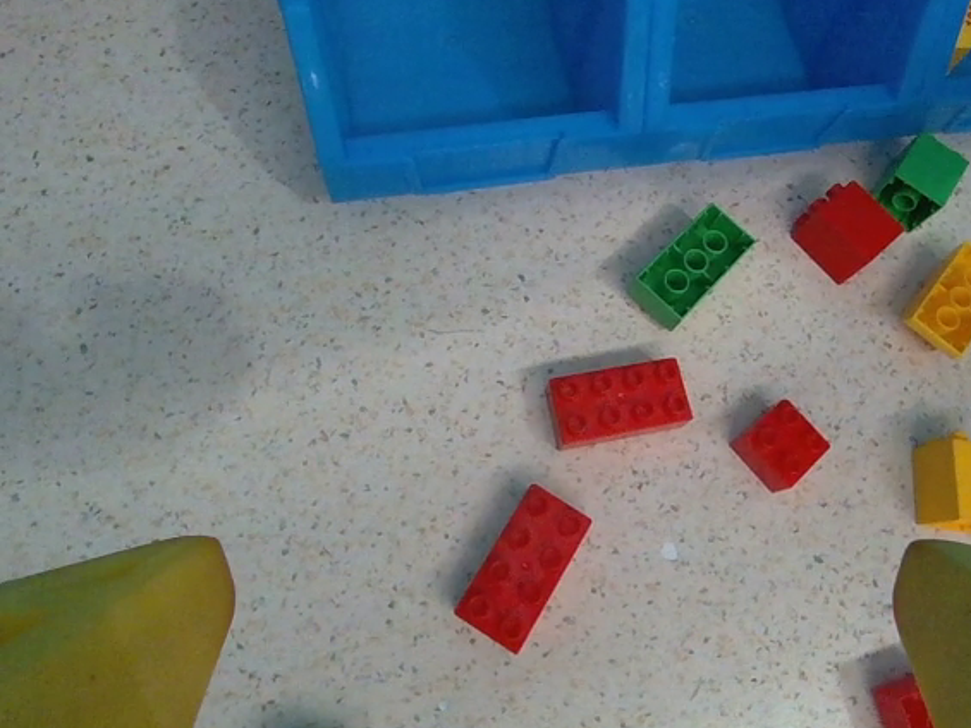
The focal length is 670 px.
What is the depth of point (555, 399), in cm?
31.2
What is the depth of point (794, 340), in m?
0.356
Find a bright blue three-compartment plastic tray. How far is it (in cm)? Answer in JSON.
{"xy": [475, 52], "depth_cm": 39.4}
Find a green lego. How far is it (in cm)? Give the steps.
Pixel: (708, 249)
Edges: (670, 245), (713, 288)
Apparent span = sqrt((713 - 670)**2 + (288 - 245)**2) = 61 px
Actual span ~ 3.1 cm
Depth = focal length * actual span / apparent span = 670 * 3.1 / 61 = 34.0 cm
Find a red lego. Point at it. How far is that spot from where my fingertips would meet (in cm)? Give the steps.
Where the fingertips would meet: pixel (558, 576), depth ~ 9.3 cm
Red lego: pixel (502, 605), depth ~ 27.8 cm
Forward = object depth - fingertip depth = 27.8 - 9.3 = 18.5 cm
Right of the fingertips ~ -2.1 cm
Down from the fingertips ~ 8.0 cm
Straight-line distance = sqrt(forward**2 + right**2 + down**2) = sqrt(18.5**2 + (-2.1)**2 + 8.0**2) = 20.3 cm
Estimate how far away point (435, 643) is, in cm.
28.7
